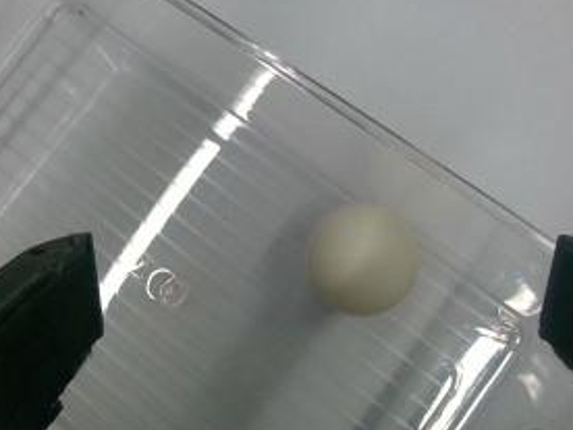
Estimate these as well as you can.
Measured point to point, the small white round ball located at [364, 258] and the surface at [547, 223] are 8.6 centimeters apart.
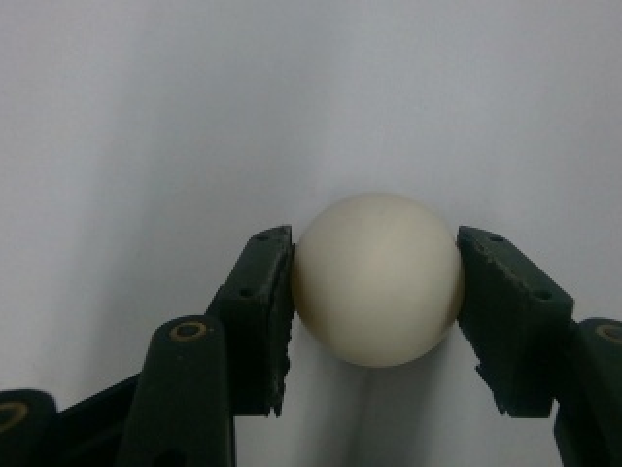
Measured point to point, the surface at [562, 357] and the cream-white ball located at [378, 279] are 3.2 centimeters apart.
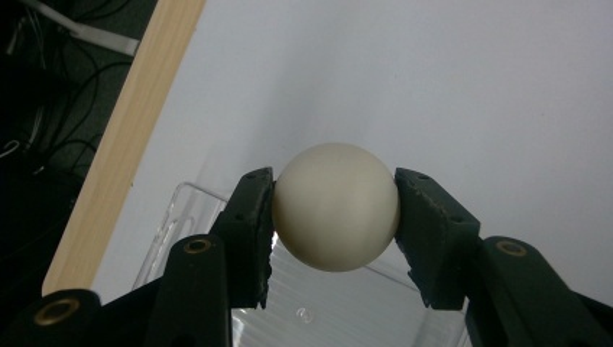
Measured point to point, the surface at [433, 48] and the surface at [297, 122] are 14.7 centimeters apart.
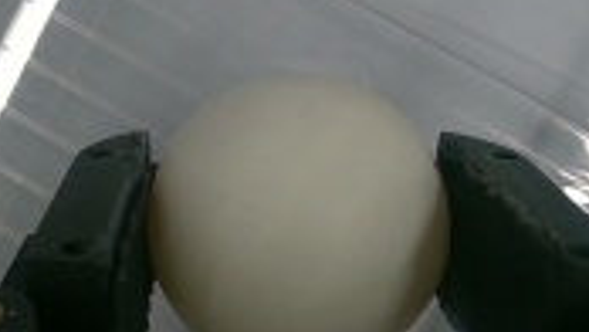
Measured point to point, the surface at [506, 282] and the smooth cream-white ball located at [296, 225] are 2.1 centimeters apart.
